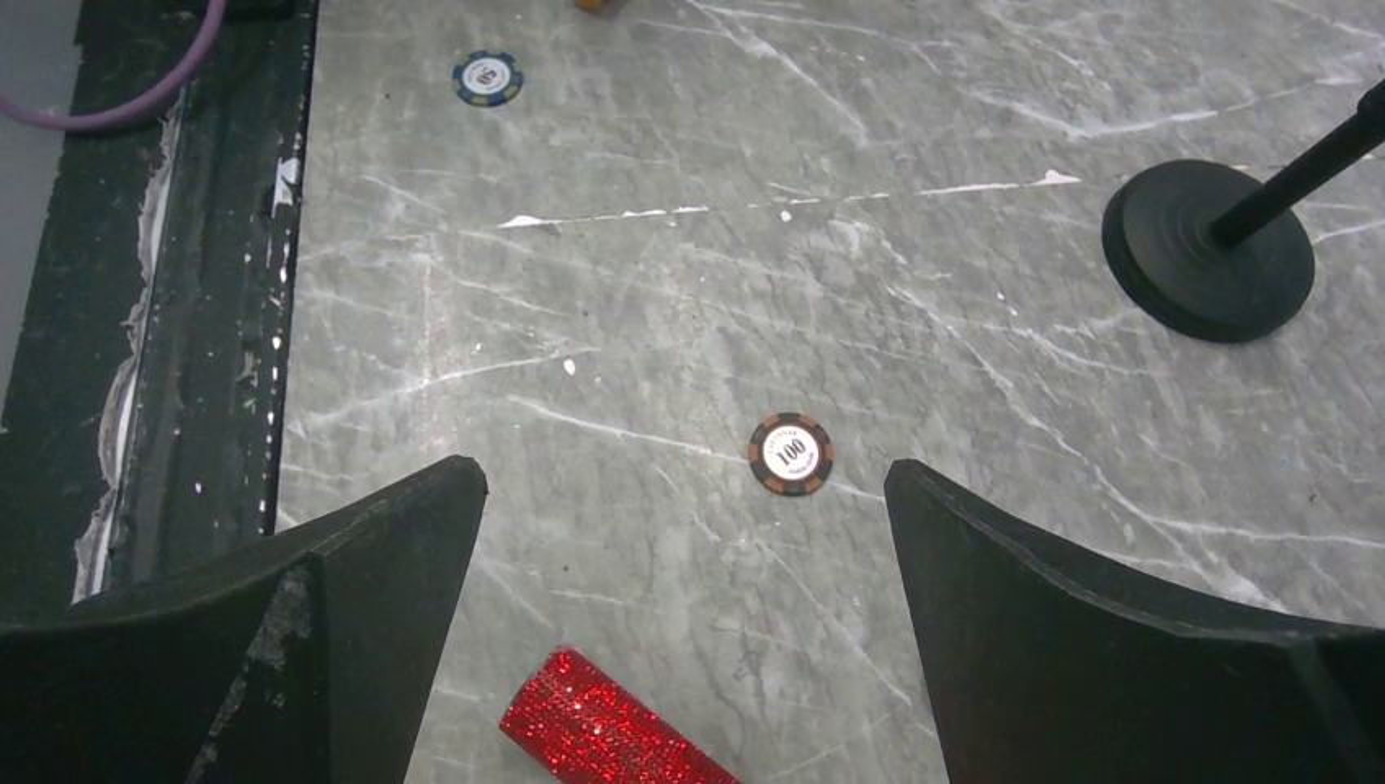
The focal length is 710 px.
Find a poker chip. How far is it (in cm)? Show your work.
Pixel: (791, 445)
Endpoints: (748, 454), (833, 454)
Apparent span = 833 − 748 = 85 px
Real span ≈ 4.0 cm
Distance from the camera = focal length × real span ÷ apparent span = 710 × 4.0 ÷ 85 = 33.4 cm
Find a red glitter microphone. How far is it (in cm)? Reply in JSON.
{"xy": [578, 722], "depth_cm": 25.7}
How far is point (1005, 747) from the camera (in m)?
0.09
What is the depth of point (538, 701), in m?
0.26
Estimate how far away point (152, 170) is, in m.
0.37
